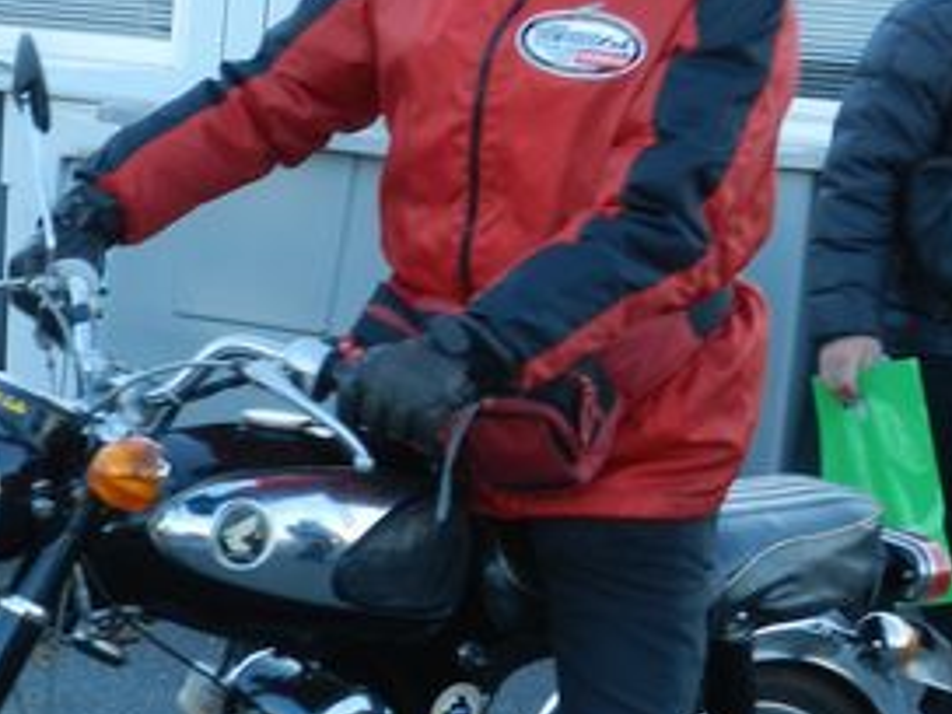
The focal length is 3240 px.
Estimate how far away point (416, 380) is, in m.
3.02
